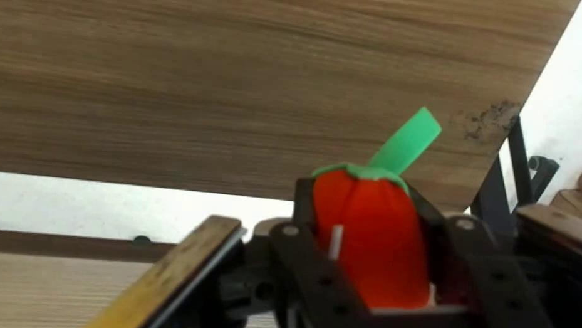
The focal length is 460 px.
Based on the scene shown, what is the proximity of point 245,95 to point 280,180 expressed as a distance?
78mm

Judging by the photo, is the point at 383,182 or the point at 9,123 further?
the point at 9,123

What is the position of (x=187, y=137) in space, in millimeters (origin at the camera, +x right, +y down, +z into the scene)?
(-76, -20, 334)

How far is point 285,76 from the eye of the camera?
1.036 feet

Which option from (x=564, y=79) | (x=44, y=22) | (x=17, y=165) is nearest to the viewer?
(x=44, y=22)

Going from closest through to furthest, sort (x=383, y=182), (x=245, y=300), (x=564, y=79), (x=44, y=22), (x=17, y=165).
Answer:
1. (x=245, y=300)
2. (x=383, y=182)
3. (x=44, y=22)
4. (x=17, y=165)
5. (x=564, y=79)

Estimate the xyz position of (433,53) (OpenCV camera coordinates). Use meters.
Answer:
(0.098, -0.076, 0.317)

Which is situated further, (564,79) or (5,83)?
(564,79)

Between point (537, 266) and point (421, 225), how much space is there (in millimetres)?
33

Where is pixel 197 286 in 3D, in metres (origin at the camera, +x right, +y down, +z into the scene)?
(-0.022, 0.029, 0.107)

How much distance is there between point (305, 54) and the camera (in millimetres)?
308

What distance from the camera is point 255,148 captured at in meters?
0.345

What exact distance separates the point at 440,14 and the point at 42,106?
27.4 centimetres

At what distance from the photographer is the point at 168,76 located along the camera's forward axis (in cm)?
30.7

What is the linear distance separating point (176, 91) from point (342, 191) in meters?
0.198

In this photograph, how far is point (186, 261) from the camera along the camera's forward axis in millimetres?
114

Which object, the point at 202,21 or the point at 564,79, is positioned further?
the point at 564,79

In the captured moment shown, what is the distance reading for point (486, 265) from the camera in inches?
3.96

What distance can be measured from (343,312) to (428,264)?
2.28 inches

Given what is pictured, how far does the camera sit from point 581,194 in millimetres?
1394

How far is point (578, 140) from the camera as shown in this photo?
1334 mm

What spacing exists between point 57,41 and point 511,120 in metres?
0.325

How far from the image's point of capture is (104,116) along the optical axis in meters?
0.318
